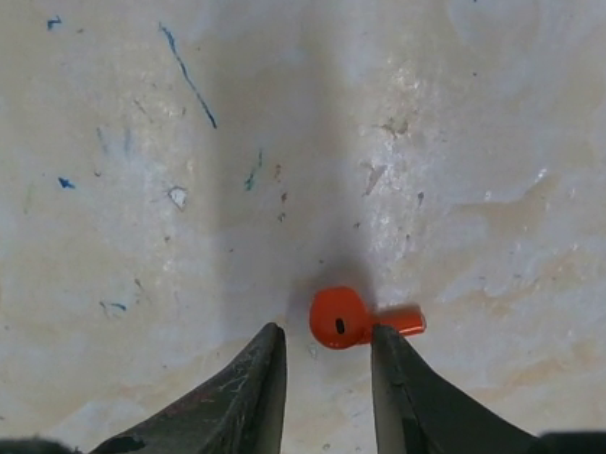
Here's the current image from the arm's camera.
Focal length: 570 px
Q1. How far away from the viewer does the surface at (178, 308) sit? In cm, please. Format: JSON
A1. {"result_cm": 15.3}

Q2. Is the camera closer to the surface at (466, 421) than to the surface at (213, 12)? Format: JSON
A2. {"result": true}

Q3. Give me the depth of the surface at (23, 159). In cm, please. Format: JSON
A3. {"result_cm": 13.6}

